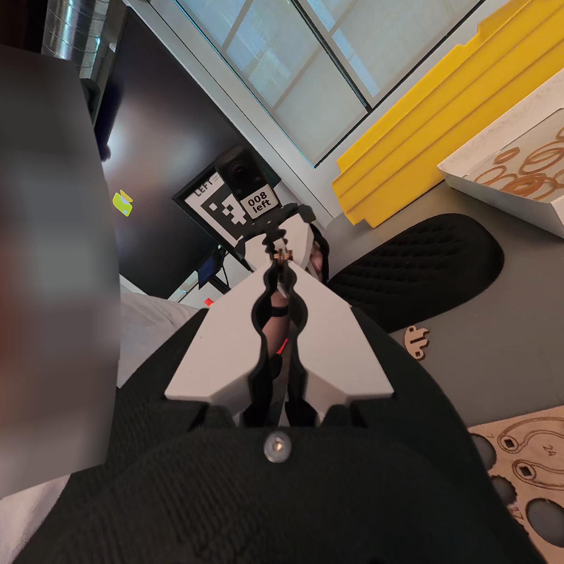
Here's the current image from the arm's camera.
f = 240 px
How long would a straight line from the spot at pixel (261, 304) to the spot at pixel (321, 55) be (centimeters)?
approx. 287.8 cm
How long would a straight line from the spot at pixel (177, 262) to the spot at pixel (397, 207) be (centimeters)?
approx. 169.1 cm
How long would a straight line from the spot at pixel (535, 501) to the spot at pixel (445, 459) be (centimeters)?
approx. 8.7 cm
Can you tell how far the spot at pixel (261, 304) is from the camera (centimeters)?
approx. 10.0 cm
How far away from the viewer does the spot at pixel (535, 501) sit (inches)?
approx. 3.6 in
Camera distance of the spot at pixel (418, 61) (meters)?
approx. 1.978 m
